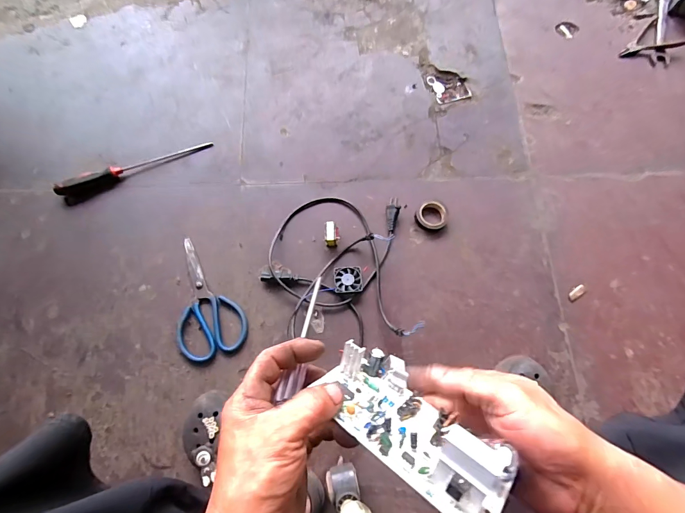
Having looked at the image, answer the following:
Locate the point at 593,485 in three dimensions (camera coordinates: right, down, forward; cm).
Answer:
(15.1, 13.8, 21.9)

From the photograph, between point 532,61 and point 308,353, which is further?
point 532,61

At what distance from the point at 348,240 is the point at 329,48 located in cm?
46.4

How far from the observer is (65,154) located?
739mm

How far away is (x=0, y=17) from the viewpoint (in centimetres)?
85.1

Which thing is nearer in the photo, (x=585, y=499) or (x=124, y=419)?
(x=585, y=499)

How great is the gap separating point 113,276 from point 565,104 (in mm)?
992

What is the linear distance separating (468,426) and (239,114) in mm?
727

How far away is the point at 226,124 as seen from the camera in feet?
2.506

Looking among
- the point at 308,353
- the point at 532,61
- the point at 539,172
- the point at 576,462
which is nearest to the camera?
the point at 576,462

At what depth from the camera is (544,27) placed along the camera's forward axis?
85.5 centimetres

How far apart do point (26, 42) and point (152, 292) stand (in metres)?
0.669

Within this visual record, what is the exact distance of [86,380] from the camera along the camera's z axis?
24.05 inches

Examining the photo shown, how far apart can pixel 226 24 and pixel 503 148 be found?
0.690 meters

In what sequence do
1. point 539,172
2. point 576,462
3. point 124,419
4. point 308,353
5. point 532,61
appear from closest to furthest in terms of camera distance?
point 576,462 < point 308,353 < point 124,419 < point 539,172 < point 532,61

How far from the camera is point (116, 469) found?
1.868ft

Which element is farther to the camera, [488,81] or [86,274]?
[488,81]

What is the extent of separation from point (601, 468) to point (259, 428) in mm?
206

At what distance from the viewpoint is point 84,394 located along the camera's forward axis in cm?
60.5

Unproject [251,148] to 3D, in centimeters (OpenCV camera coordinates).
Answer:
(-18.8, -22.3, 74.7)

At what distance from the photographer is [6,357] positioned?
62.2cm

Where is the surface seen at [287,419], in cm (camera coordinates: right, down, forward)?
(-3.4, 10.0, 22.3)

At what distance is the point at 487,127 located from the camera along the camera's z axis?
0.780m
